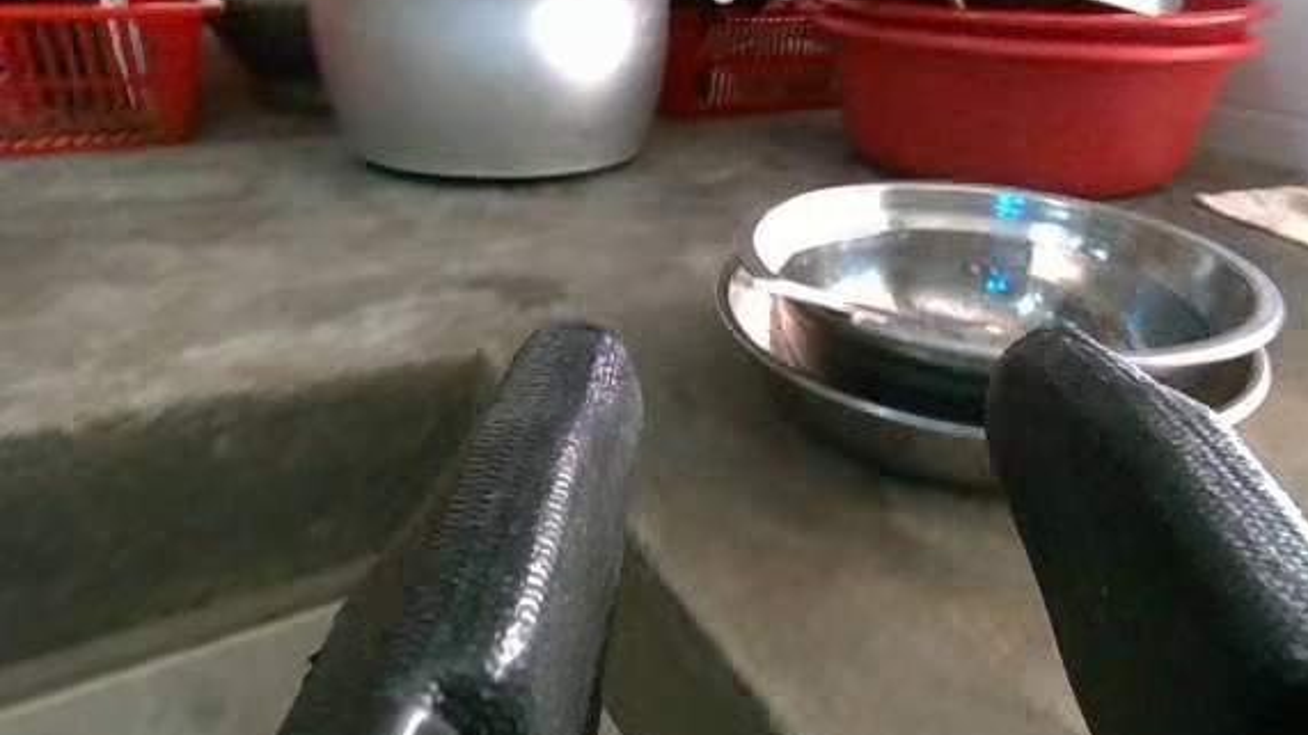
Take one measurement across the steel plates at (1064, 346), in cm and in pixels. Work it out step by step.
Actual span ≈ 15.6 cm
Edges: (721, 307), (1269, 370)
Span in the image = √((1269 - 721)² + (370 - 307)²) = 552 px
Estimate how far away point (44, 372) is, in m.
0.298
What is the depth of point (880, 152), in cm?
57.7
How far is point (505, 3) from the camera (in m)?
0.460
